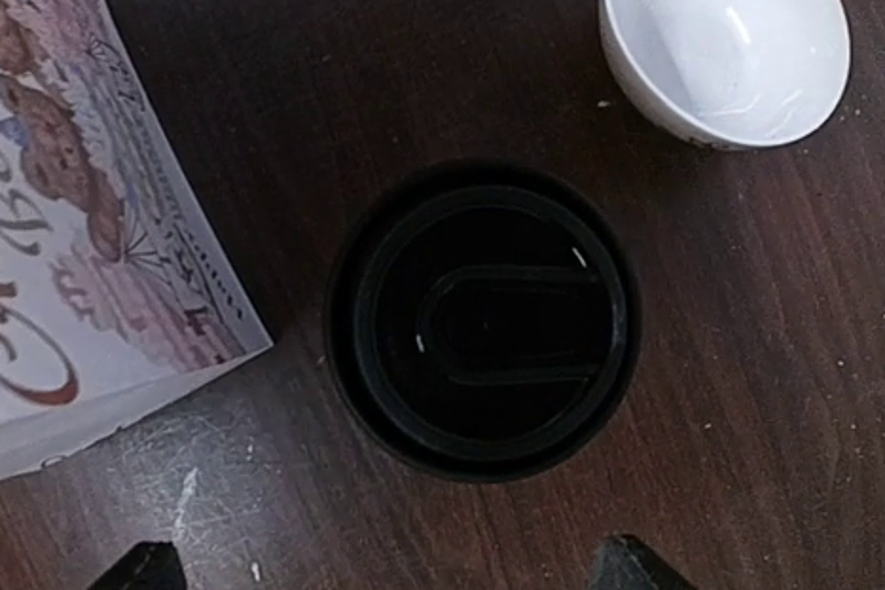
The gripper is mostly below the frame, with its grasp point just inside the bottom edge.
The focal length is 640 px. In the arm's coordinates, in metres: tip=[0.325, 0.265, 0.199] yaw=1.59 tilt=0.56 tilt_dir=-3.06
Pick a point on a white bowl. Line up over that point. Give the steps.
White bowl: at (726, 33)
Where the gripper would land: (400, 423)
Gap right in the image ~ 0.160 m
Gap up in the image ~ 0.172 m
Image right, in the arm's axes = (cos(yaw), sin(yaw)) = (cos(1.59), sin(1.59)) = (-0.019, 1.000)
Image up, in the arm's axes = (-sin(yaw), cos(yaw)) = (-1.000, -0.019)
Move = gap right * image right + gap up * image up = 0.160 * (-0.019, 1.000) + 0.172 * (-1.000, -0.019) = (-0.175, 0.157) m
Target = tip + move = (0.325, 0.265) + (-0.175, 0.157) = (0.150, 0.422) m
Distance to move = sqrt((-0.175)**2 + 0.157**2) = 0.235 m
Lined up before moving (within 0.02 m)? 0.235 >= 0.02, so no
